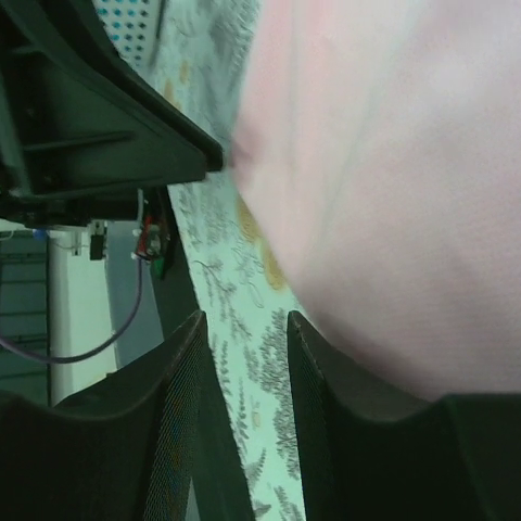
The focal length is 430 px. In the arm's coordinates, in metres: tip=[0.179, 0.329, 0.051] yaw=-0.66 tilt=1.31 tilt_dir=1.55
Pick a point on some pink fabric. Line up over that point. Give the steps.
Pink fabric: pixel (415, 154)
Where the gripper would land: (302, 317)
Error right in the image ≈ 0.056 m
Error up in the image ≈ 0.047 m
Image right, in the arm's axes = (cos(yaw), sin(yaw)) = (cos(-0.66), sin(-0.66)) = (0.790, -0.613)
Image up, in the arm's axes = (-sin(yaw), cos(yaw)) = (0.613, 0.790)
Move = error right × image right + error up × image up = 0.056 × (0.790, -0.613) + 0.047 × (0.613, 0.790) = (0.073, 0.003) m
Goal = tip + move = (0.179, 0.329) + (0.073, 0.003) = (0.252, 0.332) m
Distance to move = √(0.073² + 0.003²) = 0.073 m
Lined up already (within 0.02 m)? 0.073 ≥ 0.02, so no
